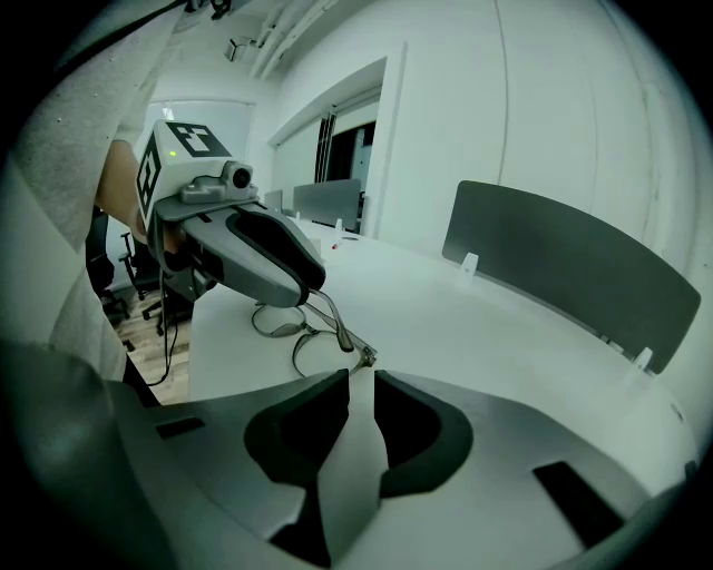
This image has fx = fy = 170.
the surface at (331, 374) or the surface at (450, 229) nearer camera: the surface at (331, 374)
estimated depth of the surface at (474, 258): 41.6 centimetres
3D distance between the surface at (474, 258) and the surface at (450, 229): 11.0 centimetres
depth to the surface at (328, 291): 24.3 centimetres
